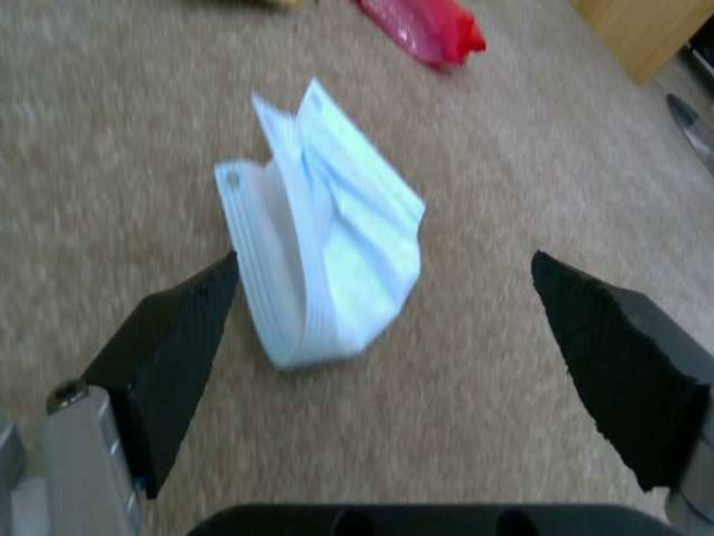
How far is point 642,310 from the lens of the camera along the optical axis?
87 millimetres

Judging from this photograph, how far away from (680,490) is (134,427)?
0.11 meters

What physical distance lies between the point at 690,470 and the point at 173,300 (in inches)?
4.48

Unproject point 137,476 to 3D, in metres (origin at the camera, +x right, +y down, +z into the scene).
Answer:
(-0.043, 0.030, 0.070)

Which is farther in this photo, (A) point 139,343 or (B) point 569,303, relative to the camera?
(B) point 569,303

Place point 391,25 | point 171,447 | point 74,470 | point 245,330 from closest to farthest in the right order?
point 74,470 → point 171,447 → point 245,330 → point 391,25

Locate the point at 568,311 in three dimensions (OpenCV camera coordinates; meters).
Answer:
(0.062, 0.010, 0.105)

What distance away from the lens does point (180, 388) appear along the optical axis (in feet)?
0.27

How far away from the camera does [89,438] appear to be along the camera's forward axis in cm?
5.9

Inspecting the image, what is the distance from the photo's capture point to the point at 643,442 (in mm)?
80

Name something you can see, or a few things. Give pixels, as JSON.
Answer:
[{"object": "crumpled pale-blue face mask", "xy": [327, 245]}]

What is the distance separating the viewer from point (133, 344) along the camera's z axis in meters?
0.07

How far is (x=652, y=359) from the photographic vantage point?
77mm

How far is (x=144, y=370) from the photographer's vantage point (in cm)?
6.9

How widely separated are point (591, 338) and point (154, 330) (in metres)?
0.11

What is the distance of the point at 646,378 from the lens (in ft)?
0.26

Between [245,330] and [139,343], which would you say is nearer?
[139,343]
